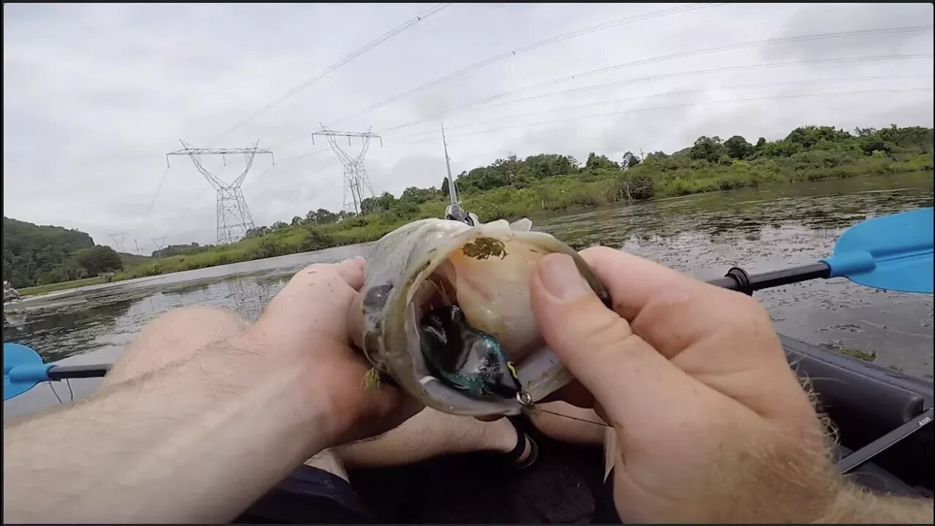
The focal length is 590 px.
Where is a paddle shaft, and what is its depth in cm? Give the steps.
Pixel: (733, 280)
Endpoints: (49, 375), (828, 269)
Span in the image = √((828 - 49)² + (375 - 269)²) = 786 px
Real span ≈ 135.0 cm
Depth = focal length × real span / span in the image = 590 × 135.0 / 786 = 101.3 cm
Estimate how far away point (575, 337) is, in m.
0.482
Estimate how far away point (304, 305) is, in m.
0.664
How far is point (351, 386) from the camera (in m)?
0.620
